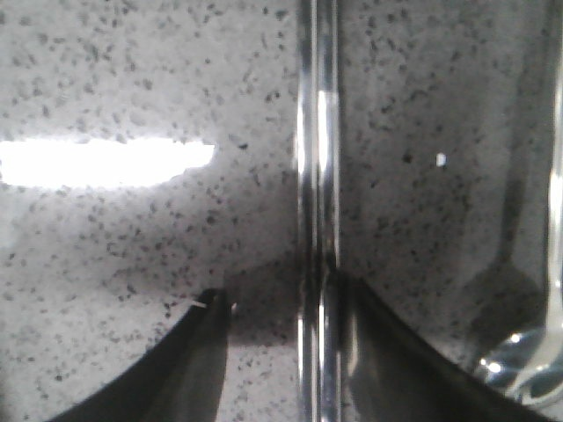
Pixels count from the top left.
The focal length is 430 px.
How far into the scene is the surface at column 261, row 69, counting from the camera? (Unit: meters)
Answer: 0.107
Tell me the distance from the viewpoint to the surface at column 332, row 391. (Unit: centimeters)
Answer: 13.8
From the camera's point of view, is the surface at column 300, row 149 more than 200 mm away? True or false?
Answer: False
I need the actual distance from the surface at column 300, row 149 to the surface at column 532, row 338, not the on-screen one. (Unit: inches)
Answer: 3.7
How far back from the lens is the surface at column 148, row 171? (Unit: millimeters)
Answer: 114
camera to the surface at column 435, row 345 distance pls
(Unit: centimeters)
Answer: 13.4
